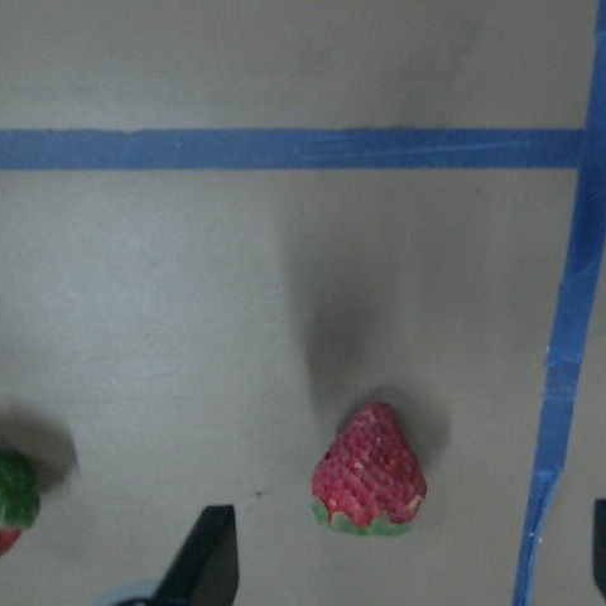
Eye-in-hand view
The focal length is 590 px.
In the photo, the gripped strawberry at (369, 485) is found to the left of the gripper.
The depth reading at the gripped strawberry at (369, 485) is 15 centimetres.
